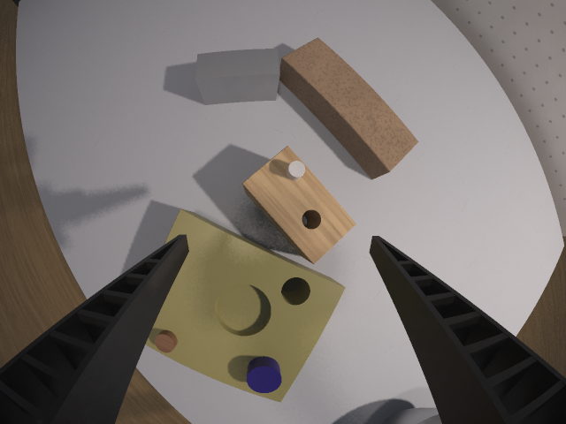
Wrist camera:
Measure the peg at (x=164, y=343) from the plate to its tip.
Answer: 1.0 cm
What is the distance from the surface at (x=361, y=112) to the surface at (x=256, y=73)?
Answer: 11.2 cm
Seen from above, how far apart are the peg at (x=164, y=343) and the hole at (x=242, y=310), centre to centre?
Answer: 8.0 cm
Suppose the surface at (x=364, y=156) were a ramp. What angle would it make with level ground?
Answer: 90 degrees
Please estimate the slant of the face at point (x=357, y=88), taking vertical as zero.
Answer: 90 degrees
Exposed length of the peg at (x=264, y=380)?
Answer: 1.9 cm
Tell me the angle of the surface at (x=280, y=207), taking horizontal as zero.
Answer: 0 degrees
